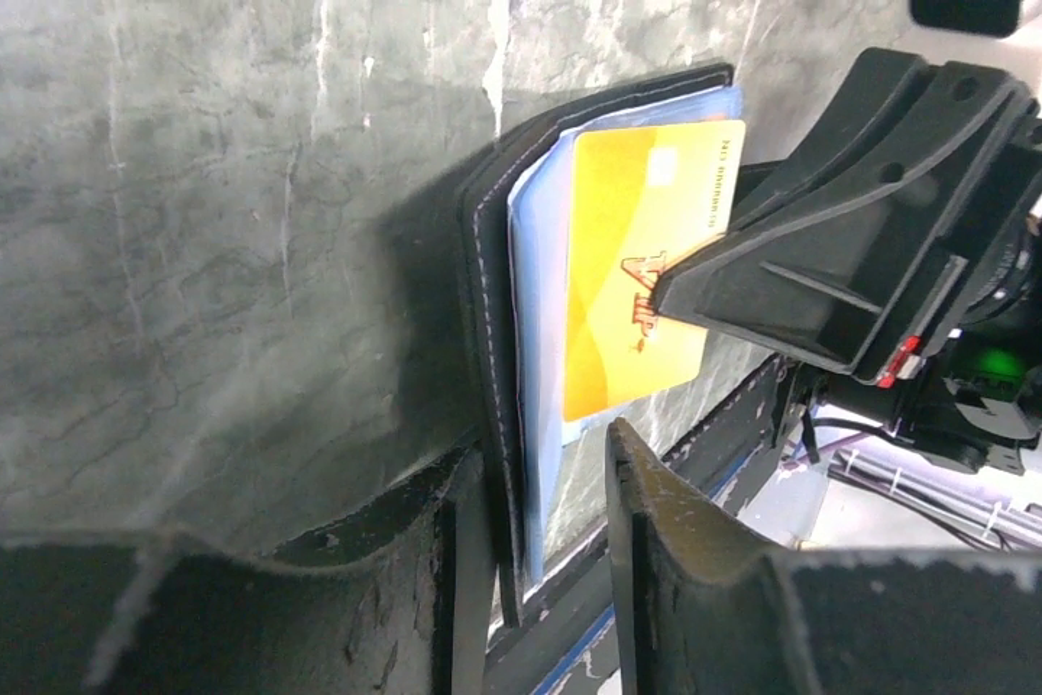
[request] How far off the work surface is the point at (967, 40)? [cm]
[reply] Roughly 6.3 cm
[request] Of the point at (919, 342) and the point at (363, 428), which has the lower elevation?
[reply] The point at (363, 428)
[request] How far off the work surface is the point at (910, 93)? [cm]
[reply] Roughly 5.5 cm
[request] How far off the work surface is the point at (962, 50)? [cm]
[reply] Roughly 6.2 cm
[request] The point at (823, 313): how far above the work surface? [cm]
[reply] Roughly 5.3 cm
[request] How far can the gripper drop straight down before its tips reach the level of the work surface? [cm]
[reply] Roughly 2.3 cm
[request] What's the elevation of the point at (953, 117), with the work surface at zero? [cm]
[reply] Roughly 7.2 cm
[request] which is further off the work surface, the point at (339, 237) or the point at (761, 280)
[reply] The point at (761, 280)
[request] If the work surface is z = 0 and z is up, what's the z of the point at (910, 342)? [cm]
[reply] Roughly 8.0 cm
